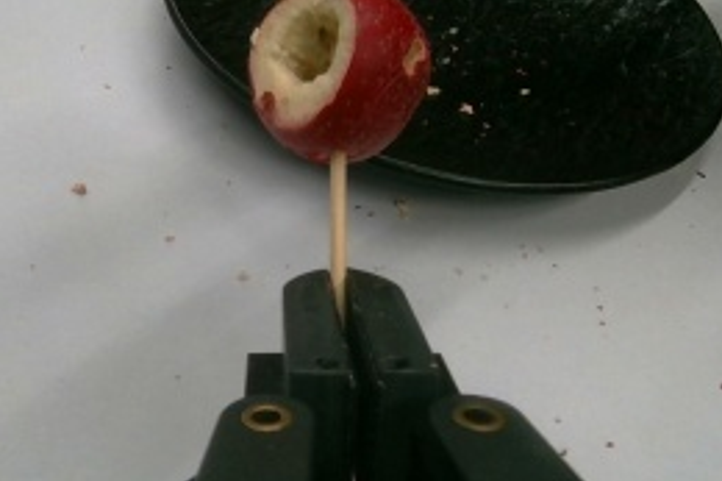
If you stretched a string from the glossy red fruit at <337, 43> straight to the black plate at <578, 101>, how long would it be?
roughly 15.7 cm

How wide is the glossy red fruit at <337, 43> from the gripper's point of view?
roughly 2.8 cm

Depth of the black plate from the viewer?
roughly 21.0 cm

